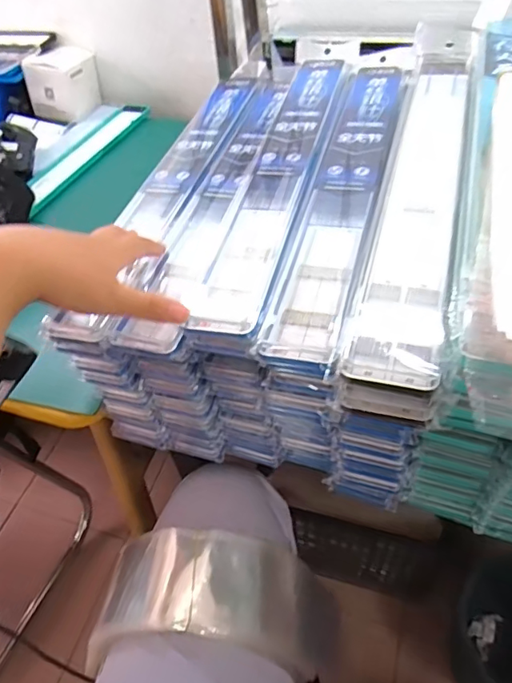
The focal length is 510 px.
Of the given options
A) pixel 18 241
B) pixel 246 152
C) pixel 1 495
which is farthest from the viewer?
pixel 1 495

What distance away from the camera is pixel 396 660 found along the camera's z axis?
913 mm

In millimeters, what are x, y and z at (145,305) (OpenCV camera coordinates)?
(-73, -23, 334)

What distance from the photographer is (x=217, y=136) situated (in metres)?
0.557

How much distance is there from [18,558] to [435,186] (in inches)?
50.44

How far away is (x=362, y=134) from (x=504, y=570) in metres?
0.829

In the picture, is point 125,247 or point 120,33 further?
point 120,33

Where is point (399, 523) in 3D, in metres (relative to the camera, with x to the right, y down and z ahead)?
(0.235, 0.297, 0.830)

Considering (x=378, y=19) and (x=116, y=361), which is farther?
(x=378, y=19)

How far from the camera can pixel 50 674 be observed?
3.243 feet

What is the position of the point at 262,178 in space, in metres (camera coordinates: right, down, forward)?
(0.005, -0.148, 0.463)

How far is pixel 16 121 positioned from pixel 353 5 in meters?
0.612

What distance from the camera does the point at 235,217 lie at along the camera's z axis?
0.439 m

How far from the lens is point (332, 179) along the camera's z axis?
0.449 metres

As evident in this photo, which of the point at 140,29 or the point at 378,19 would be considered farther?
the point at 140,29

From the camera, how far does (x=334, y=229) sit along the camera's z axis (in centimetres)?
41.2

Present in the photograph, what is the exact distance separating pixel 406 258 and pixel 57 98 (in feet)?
2.691

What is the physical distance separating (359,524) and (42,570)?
2.819 feet

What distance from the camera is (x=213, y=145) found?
0.545 metres

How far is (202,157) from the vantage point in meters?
0.532

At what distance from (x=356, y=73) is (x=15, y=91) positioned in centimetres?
65.7

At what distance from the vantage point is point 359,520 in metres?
0.849

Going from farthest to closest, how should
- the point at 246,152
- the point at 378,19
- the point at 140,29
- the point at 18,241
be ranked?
1. the point at 140,29
2. the point at 378,19
3. the point at 246,152
4. the point at 18,241
